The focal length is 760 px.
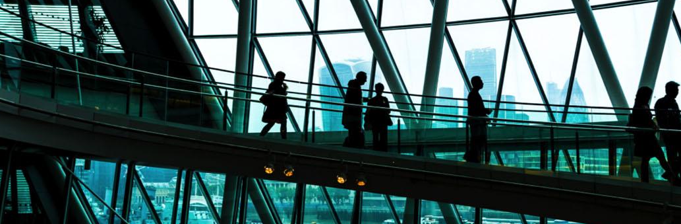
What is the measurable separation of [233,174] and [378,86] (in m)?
4.10

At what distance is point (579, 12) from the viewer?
2223 centimetres

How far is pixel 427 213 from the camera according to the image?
80.4 ft

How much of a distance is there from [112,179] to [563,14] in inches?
680

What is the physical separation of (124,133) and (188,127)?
1479 millimetres

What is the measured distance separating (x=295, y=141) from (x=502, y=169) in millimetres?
4824

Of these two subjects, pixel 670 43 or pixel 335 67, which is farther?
pixel 335 67

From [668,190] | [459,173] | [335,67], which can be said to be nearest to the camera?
[668,190]

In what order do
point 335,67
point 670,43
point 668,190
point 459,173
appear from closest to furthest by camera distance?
point 668,190 < point 459,173 < point 670,43 < point 335,67

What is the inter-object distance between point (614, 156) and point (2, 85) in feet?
43.0

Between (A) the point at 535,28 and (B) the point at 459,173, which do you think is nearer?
(B) the point at 459,173

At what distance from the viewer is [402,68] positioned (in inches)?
1151

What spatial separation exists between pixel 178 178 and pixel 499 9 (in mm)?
13406

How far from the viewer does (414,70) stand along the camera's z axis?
29.0 metres

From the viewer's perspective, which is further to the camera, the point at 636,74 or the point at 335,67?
the point at 335,67

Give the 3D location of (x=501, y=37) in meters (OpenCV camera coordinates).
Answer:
(5.88, -2.72, 27.63)

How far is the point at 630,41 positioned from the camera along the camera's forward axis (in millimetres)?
25355

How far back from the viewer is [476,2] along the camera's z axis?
28.0 metres

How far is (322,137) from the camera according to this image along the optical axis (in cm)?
1789

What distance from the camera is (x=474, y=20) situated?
28030mm

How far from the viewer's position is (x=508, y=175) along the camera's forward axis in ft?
52.8

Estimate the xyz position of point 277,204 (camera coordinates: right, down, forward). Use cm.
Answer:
(-224, 327, 2694)

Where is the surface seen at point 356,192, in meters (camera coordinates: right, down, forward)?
(0.53, 2.71, 25.52)
